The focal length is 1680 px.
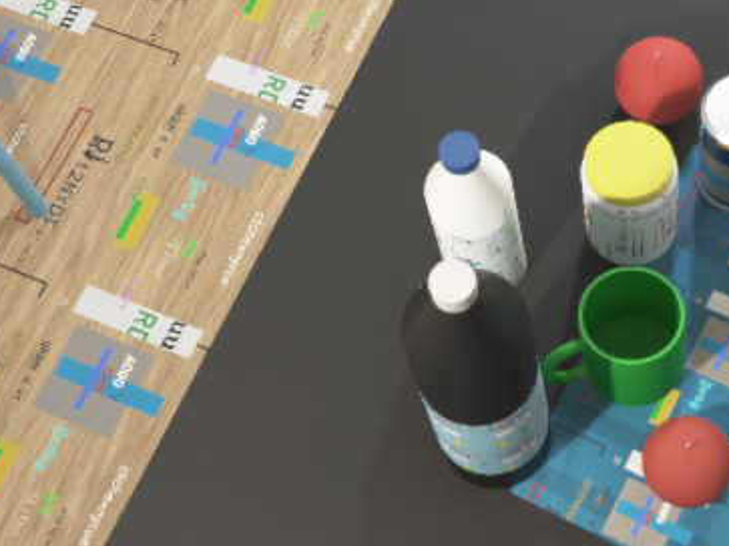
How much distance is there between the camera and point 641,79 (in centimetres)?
137.7

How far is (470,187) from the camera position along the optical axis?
123.6 centimetres

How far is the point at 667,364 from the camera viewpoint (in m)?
1.268

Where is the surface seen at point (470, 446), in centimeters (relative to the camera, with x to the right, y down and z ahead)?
(7.8, 12.7, 122.8)

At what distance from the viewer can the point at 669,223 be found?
1.335m

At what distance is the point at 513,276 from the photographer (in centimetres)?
136.7

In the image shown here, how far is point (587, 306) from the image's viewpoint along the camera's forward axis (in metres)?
1.287

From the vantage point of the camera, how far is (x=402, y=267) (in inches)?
55.64

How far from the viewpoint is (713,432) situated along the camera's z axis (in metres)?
1.254

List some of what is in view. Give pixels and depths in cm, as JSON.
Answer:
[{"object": "bottle", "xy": [474, 207], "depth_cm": 124.8}, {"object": "jar", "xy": [629, 193], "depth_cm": 127.1}]
